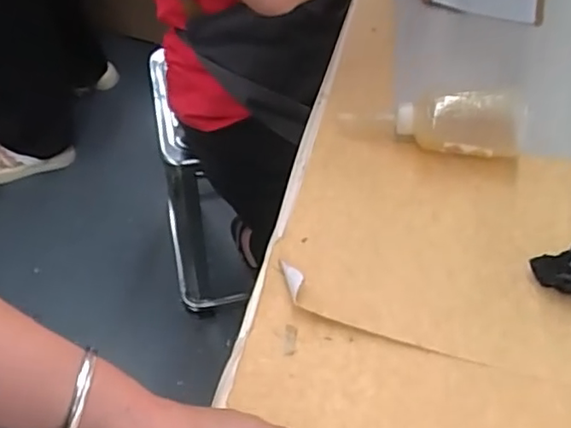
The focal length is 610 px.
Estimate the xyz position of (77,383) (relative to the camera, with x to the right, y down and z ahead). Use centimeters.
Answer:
(-12.0, 9.8, 35.3)

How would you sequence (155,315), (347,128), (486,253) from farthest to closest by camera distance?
(155,315)
(347,128)
(486,253)

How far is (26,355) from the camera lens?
0.337m

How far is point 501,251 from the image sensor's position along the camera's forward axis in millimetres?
528

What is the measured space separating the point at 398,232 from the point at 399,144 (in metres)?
0.100

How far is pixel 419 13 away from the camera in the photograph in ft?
2.329

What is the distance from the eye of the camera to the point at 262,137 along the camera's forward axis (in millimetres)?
837

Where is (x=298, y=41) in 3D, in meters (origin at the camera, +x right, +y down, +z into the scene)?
(0.016, -0.219, 0.776)

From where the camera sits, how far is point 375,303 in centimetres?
49.9

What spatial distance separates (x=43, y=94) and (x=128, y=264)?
22.32 inches

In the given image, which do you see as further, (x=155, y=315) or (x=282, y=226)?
(x=155, y=315)

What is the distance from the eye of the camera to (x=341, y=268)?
1.721ft

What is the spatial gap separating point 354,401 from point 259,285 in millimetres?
120

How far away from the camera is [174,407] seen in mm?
364

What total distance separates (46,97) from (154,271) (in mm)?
624

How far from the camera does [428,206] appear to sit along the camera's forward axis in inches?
21.87

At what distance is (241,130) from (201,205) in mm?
633

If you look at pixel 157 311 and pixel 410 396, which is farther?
pixel 157 311

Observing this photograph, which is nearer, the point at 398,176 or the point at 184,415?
the point at 184,415

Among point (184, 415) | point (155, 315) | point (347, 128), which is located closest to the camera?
point (184, 415)

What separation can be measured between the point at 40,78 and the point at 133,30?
1.124 ft

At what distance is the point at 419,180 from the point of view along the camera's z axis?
0.570m

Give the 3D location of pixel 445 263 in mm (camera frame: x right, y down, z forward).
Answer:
(137, 43, 525)
